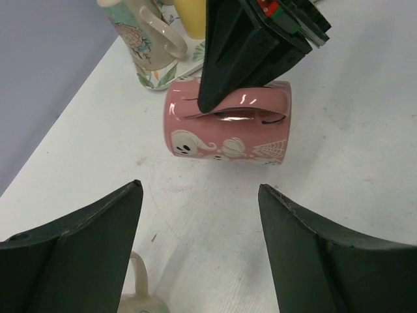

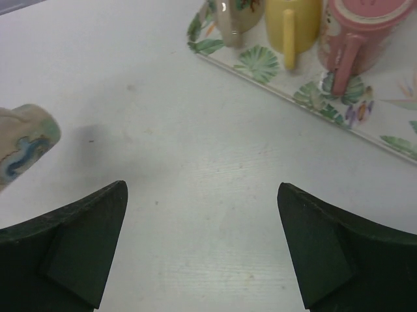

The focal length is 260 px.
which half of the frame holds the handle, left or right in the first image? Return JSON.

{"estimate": "left"}

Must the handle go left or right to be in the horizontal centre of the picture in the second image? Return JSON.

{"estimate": "left"}

